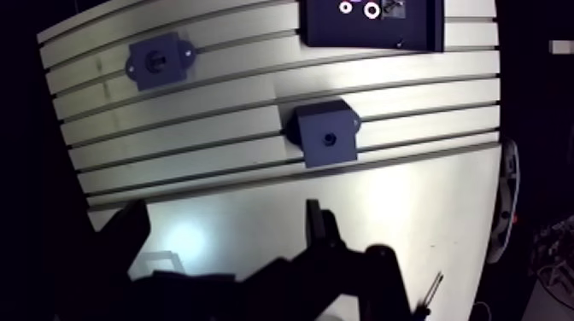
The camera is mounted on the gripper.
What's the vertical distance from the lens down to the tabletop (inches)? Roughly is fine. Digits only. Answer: 19
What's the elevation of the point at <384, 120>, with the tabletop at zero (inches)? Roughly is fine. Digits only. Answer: 0
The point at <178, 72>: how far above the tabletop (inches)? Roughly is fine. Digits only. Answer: 1
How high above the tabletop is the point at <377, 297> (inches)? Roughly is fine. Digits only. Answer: 17
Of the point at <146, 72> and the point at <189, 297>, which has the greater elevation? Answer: point at <189, 297>
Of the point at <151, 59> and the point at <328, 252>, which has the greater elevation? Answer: point at <328, 252>
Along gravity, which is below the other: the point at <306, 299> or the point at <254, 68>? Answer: point at <254, 68>
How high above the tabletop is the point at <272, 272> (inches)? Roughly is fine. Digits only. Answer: 16
